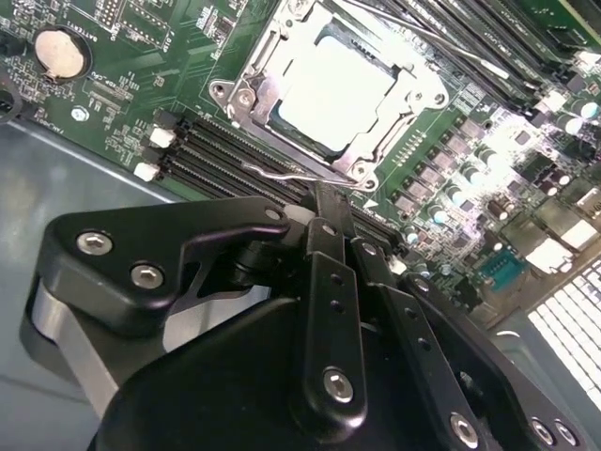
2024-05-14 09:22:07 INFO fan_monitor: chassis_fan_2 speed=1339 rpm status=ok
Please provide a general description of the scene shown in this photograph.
A black mechanical gripper with bolted finger linkages extends over a green circuit board mounted in a metal enclosure. The board holds a bright, shiny processor in a metal frame, with rows of long dark slots on either side. Many small electronic components are spread across the rest of the board.
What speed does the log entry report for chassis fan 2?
The log entry reports a speed of 1339 rpm for chassis fan 2.
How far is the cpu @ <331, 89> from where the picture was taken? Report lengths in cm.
around 17.5 centimeters
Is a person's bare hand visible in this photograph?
No, none is visible.
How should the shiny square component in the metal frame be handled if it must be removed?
Release the retention mechanism, then hold it by its edges.
